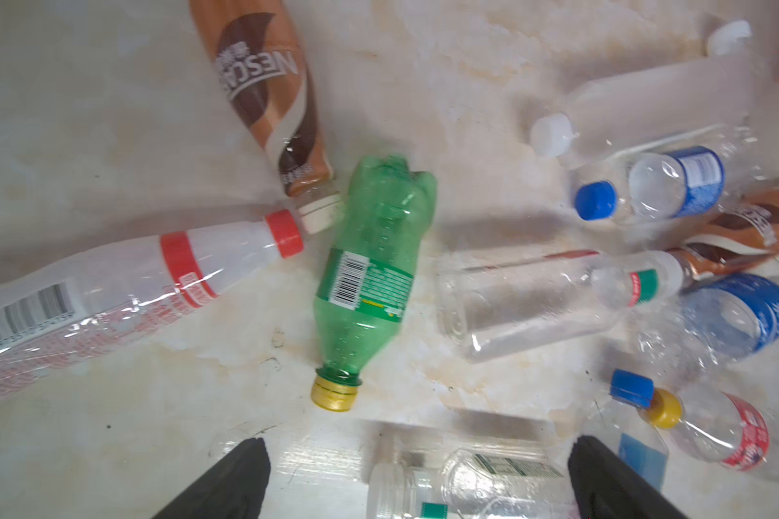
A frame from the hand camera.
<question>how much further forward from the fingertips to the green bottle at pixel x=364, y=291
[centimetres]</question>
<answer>Approximately 12.1 cm.</answer>
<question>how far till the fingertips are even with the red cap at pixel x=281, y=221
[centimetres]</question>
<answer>Approximately 15.0 cm.</answer>
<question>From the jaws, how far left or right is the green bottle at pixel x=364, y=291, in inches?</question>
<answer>Left: 1.2 in.</answer>
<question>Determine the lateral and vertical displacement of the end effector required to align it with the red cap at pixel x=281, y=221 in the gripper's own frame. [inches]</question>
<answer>Left: 3.5 in and up: 0.8 in.</answer>
